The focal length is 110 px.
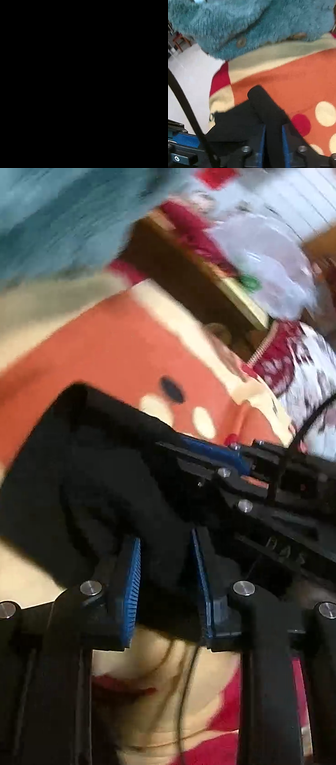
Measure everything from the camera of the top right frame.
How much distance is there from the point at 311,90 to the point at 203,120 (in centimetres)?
97.3

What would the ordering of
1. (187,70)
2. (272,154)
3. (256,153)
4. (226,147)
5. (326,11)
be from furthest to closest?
1. (187,70)
2. (326,11)
3. (226,147)
4. (272,154)
5. (256,153)

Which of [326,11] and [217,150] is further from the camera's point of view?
[326,11]

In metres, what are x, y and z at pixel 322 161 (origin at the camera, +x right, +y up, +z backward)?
(0.049, -0.055, -0.054)

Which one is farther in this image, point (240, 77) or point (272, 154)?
point (240, 77)

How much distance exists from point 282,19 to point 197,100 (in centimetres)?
113.4

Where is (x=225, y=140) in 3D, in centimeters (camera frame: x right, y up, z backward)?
(-3.8, -7.3, -13.2)

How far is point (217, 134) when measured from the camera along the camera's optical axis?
14.4 cm

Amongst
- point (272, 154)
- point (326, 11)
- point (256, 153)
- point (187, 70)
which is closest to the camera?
point (256, 153)

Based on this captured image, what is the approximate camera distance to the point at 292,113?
0.460ft

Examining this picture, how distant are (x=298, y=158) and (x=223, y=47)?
24.0cm

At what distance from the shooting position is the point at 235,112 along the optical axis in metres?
0.170

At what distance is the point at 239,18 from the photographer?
6.76 inches

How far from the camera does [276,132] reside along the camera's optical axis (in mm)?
110

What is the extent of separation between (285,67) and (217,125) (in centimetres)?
15.1

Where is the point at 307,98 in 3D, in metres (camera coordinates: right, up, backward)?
(0.079, -0.019, -0.144)

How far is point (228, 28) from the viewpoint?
0.601 ft

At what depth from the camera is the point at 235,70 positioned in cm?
21.9

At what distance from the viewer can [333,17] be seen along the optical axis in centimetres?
17.1

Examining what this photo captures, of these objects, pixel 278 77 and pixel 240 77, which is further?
pixel 240 77

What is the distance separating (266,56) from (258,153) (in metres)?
0.181

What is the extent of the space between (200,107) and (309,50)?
106.2 centimetres

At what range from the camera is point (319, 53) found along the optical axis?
18.2cm
